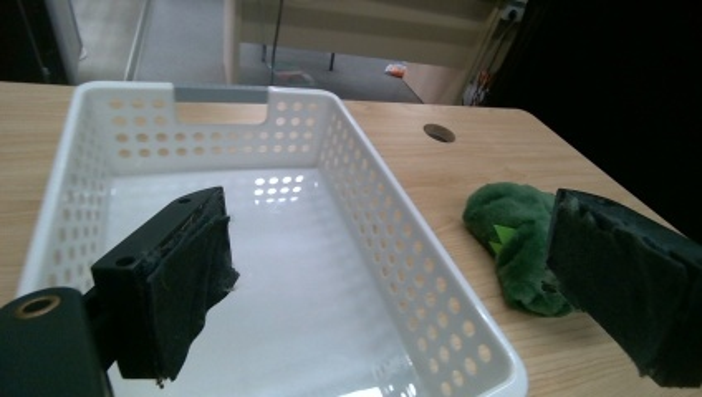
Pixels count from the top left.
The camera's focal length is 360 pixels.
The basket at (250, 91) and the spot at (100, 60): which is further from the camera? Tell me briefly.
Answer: Farther: the spot at (100, 60)
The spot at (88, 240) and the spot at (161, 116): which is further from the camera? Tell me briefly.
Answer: Farther: the spot at (161, 116)
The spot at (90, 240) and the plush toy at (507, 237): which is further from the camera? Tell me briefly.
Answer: Farther: the plush toy at (507, 237)
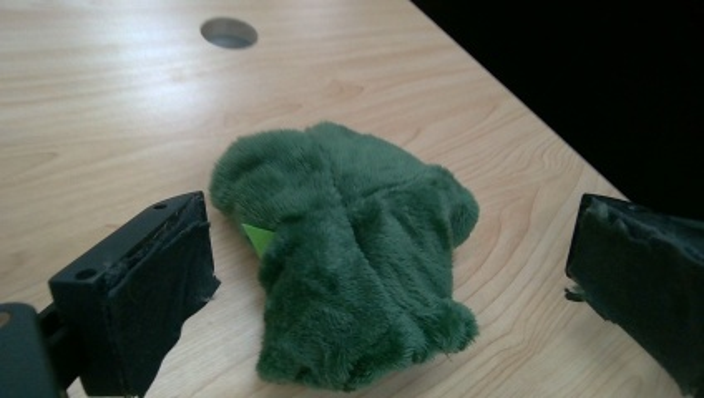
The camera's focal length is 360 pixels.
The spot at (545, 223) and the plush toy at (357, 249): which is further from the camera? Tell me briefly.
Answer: Farther: the spot at (545, 223)
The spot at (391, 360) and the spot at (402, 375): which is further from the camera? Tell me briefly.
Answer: Farther: the spot at (402, 375)
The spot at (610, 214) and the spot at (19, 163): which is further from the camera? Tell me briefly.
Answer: Farther: the spot at (19, 163)
